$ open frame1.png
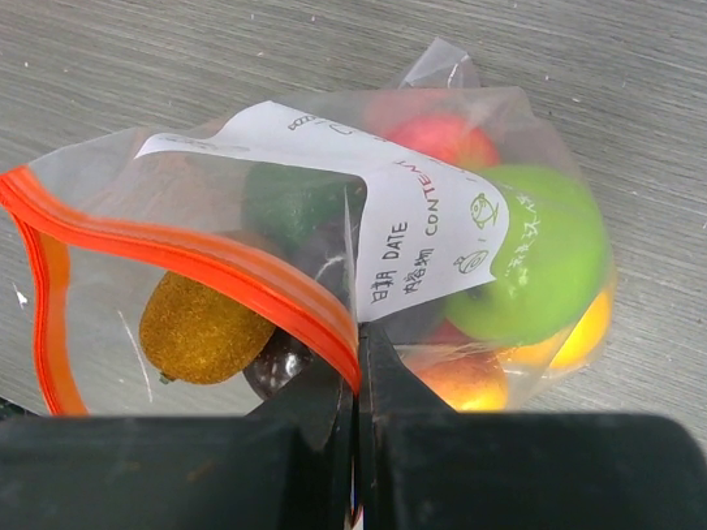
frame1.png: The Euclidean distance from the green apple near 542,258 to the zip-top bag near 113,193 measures 15 cm.
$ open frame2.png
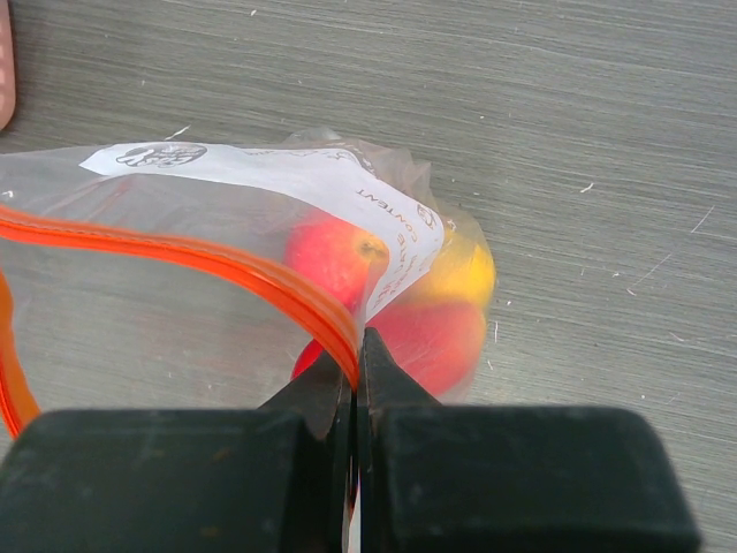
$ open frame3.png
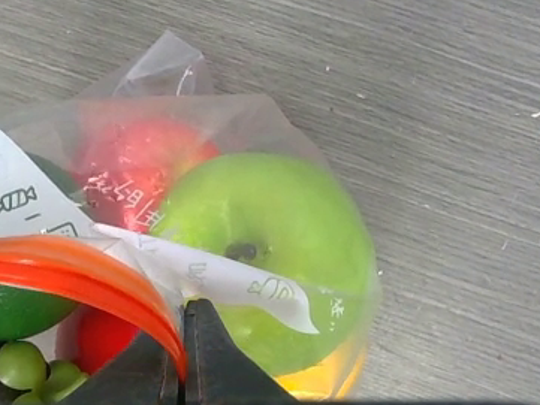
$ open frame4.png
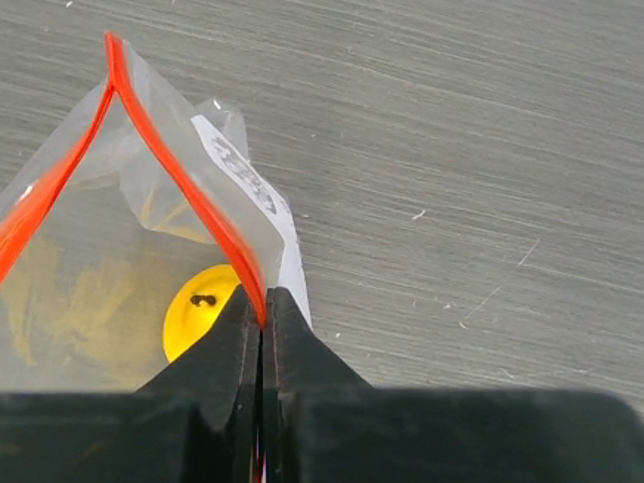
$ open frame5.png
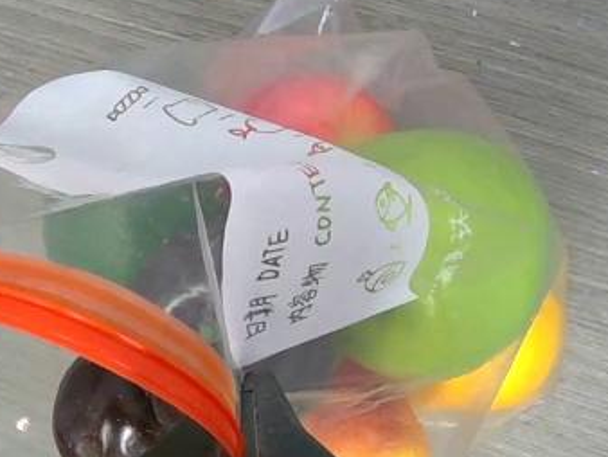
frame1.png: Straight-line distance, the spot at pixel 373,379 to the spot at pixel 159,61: 35 cm.
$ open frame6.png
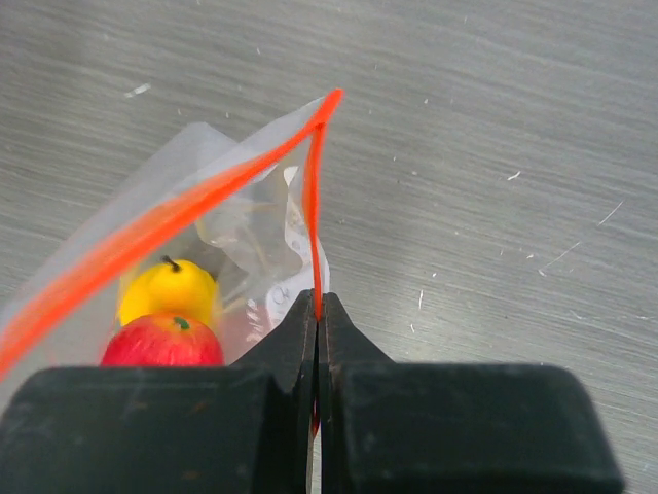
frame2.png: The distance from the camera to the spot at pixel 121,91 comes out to 38 cm.
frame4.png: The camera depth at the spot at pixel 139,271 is 40 cm.
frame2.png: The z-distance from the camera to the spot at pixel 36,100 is 39 cm.
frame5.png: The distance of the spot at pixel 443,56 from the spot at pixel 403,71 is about 2 cm.
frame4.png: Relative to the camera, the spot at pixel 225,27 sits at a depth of 45 cm.
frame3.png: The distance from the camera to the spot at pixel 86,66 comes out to 30 cm.
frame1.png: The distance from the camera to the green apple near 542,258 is 19 cm.
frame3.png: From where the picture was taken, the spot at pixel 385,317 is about 31 cm away.
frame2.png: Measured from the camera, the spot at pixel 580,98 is 36 cm away.
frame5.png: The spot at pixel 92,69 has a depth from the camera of 34 cm.
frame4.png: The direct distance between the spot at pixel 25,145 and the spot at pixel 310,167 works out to 21 cm.
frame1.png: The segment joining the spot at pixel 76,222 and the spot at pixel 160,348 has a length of 8 cm.
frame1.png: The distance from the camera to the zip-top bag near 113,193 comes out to 15 cm.
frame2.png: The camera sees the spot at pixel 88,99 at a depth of 39 cm.
